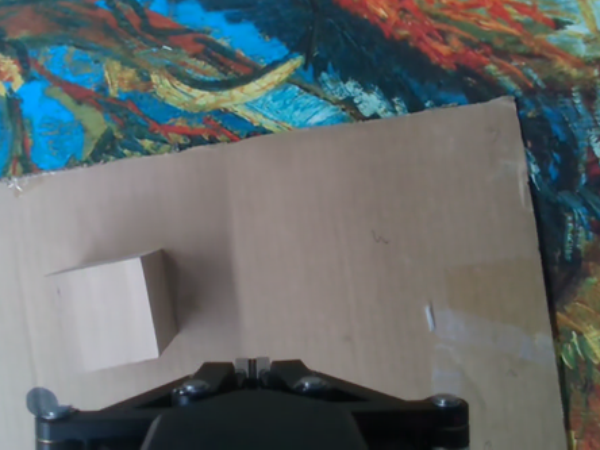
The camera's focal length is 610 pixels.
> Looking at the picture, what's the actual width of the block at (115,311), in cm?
6.7 cm.
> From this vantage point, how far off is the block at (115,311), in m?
0.358 m.
